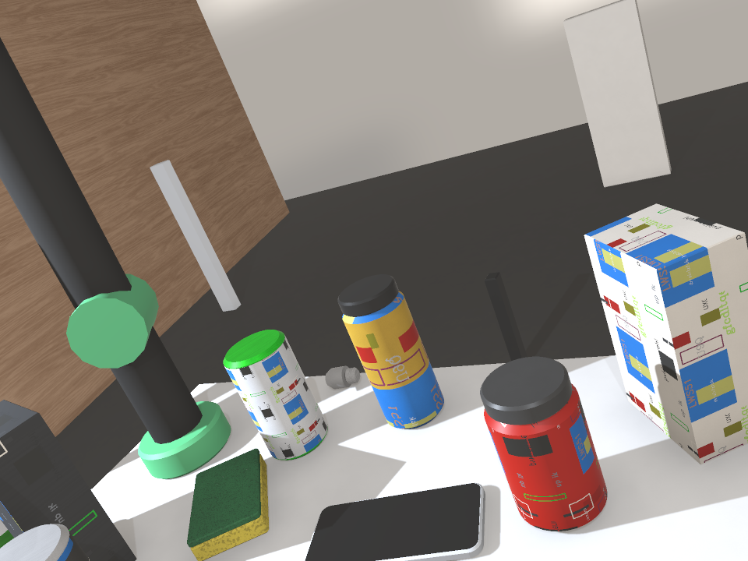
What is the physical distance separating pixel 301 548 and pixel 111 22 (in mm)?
4243

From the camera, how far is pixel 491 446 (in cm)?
56.2

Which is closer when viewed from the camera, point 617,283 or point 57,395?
point 617,283

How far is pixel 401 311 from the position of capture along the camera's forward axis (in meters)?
0.588

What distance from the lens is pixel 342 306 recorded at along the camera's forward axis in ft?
1.926

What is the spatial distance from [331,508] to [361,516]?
0.034m

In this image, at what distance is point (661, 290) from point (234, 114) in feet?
16.556

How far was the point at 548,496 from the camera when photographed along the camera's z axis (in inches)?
17.09

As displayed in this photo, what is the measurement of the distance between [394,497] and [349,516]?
0.134 feet

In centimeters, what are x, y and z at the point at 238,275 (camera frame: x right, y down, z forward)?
(-92.3, -3.5, 438.7)

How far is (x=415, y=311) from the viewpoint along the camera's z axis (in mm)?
2843

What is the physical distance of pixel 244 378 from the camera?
616mm

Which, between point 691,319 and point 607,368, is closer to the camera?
point 691,319

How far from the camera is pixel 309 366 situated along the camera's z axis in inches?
107.60

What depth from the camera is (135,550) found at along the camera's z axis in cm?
61.4

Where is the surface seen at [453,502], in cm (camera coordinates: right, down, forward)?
(6.2, 17.5, 50.5)

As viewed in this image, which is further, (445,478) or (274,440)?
(274,440)
